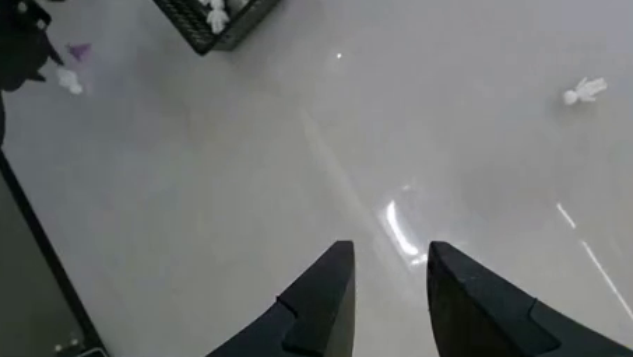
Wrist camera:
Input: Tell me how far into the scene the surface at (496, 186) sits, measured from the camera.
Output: 384 millimeters
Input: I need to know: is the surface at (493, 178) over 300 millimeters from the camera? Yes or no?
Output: yes
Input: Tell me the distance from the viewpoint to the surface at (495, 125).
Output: 387 millimeters
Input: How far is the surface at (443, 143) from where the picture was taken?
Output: 401 millimeters
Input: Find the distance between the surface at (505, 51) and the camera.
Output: 386 millimeters
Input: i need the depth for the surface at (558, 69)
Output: 371 millimeters
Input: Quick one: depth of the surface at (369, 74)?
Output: 426 millimeters
